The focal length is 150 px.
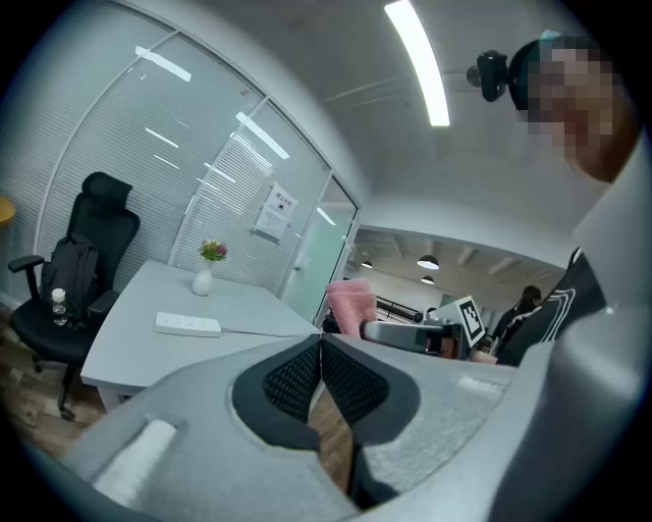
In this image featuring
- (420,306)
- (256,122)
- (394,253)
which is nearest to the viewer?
(256,122)

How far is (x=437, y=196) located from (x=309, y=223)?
2.147 m

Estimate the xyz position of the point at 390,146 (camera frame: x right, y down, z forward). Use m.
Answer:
(1.179, -2.003, 2.288)

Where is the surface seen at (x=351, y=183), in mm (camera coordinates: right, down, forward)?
(436, -1213, 2334)

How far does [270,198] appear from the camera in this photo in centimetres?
137.5

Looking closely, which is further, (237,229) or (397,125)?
(397,125)

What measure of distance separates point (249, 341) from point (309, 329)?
43.0cm

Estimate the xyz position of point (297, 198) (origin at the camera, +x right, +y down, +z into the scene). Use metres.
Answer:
(-0.300, -0.657, 1.626)

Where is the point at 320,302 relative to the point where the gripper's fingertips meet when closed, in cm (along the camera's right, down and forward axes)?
(-8.3, 66.5, 229.8)

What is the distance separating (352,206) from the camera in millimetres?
2624

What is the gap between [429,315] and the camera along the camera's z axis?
0.681 feet

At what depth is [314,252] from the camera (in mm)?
2075

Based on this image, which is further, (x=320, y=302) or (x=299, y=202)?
(x=320, y=302)

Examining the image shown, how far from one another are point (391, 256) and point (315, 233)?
4.009 metres

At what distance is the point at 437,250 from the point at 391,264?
161.6 centimetres

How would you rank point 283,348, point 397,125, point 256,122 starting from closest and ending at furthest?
1. point 283,348
2. point 256,122
3. point 397,125

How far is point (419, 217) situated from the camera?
216.9 cm

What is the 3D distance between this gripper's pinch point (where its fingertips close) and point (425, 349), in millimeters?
126

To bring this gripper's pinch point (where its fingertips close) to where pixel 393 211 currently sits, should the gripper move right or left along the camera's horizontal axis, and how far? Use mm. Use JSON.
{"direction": "right", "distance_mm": 1164}

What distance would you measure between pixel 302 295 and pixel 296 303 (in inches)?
5.09

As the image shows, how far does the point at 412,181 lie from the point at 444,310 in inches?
120.06

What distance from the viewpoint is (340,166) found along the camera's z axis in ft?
6.791

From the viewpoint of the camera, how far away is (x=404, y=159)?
2.410 metres

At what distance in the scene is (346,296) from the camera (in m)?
0.177

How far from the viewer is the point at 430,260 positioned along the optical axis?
320.7 centimetres

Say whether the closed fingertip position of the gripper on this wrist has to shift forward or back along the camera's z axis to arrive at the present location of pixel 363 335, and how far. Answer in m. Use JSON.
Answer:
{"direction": "forward", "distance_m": 0.053}

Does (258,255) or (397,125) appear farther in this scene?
(397,125)
